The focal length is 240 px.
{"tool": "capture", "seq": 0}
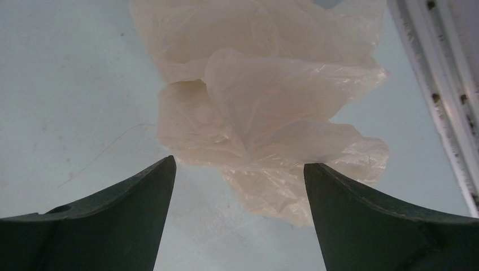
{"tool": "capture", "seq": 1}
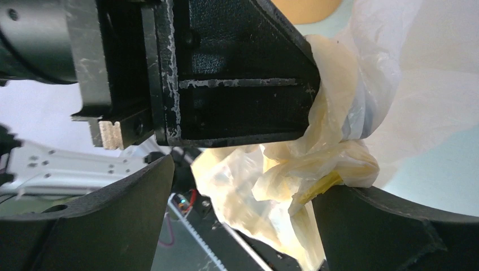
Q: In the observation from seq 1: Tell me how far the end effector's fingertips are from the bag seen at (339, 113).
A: Around 7.1 cm to the bag seen at (339, 113).
